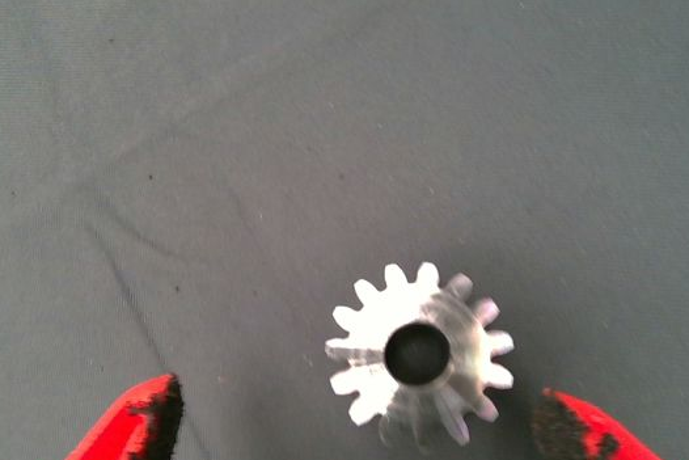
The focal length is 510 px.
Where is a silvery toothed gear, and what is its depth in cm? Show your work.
Location: (418, 349)
Endpoints: (328, 353), (504, 353)
Size in the image = 504 - 328 = 176 px
True size ≈ 4.0 cm
Distance = focal length × true size / size in the image = 510 × 4.0 / 176 = 11.6 cm
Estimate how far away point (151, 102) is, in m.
0.156
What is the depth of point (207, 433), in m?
0.141
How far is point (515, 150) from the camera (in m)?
0.138
